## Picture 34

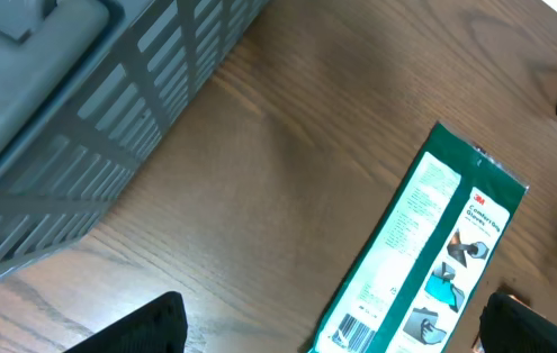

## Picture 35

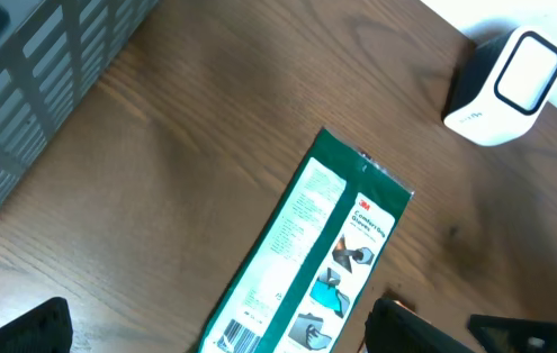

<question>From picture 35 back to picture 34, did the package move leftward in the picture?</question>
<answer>no</answer>
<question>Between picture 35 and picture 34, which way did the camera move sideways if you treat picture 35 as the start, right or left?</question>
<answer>left</answer>
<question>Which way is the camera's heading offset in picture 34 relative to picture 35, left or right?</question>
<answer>left</answer>
